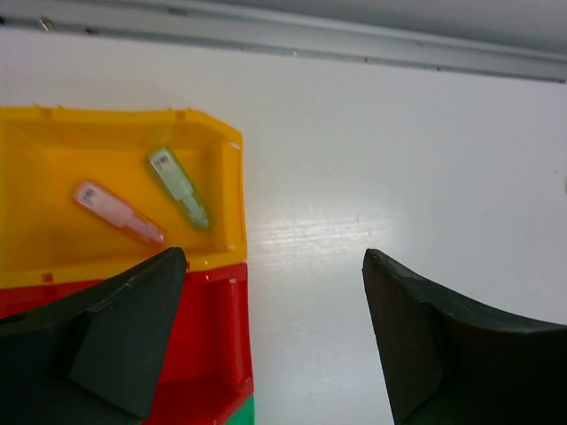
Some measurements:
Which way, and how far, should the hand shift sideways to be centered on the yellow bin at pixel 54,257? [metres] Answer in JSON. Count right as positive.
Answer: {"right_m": -0.192}
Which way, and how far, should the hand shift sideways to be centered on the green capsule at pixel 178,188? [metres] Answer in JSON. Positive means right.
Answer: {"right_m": -0.091}
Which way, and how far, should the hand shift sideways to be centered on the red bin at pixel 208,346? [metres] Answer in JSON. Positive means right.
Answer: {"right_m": -0.068}
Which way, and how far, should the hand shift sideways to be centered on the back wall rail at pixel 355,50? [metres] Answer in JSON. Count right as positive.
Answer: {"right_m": 0.089}
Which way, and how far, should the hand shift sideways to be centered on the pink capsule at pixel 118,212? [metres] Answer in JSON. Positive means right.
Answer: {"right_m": -0.138}
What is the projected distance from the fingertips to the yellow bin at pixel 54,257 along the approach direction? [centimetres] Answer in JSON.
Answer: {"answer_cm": 7.7}
